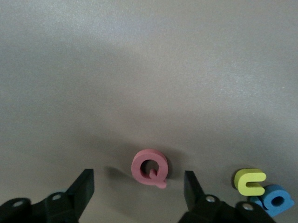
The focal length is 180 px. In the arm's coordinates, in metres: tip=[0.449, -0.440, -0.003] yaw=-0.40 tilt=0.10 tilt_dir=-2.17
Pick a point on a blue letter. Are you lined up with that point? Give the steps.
Blue letter: pixel (276, 199)
Going straight down, the gripper lands at: (139, 181)
Gap right in the image ≈ 0.127 m
Gap up in the image ≈ -0.020 m
Image right, in the arm's axes = (cos(yaw), sin(yaw)) = (cos(-0.40), sin(-0.40)) = (0.921, -0.389)
Image up, in the arm's axes = (-sin(yaw), cos(yaw)) = (0.389, 0.921)
Move = gap right × image right + gap up × image up = 0.127 × (0.921, -0.389) + (-0.020) × (0.389, 0.921) = (0.109, -0.068) m
New position = tip + move = (0.449, -0.440) + (0.109, -0.068) = (0.558, -0.508) m
Length of the move = √(0.109² + (-0.068)²) = 0.128 m
Lined up (within 0.02 m)? 0.128 ≥ 0.02, so no
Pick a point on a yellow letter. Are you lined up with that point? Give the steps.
Yellow letter: pixel (249, 180)
Going straight down, the gripper lands at: (139, 181)
Gap right in the image ≈ 0.098 m
Gap up in the image ≈ 0.002 m
Image right, in the arm's axes = (cos(yaw), sin(yaw)) = (cos(-0.40), sin(-0.40)) = (0.921, -0.389)
Image up, in the arm's axes = (-sin(yaw), cos(yaw)) = (0.389, 0.921)
Move = gap right × image right + gap up × image up = 0.098 × (0.921, -0.389) + 0.002 × (0.389, 0.921) = (0.091, -0.036) m
New position = tip + move = (0.449, -0.440) + (0.091, -0.036) = (0.540, -0.476) m
Length of the move = √(0.091² + (-0.036)²) = 0.098 m
Lined up (within 0.02 m)? 0.098 ≥ 0.02, so no
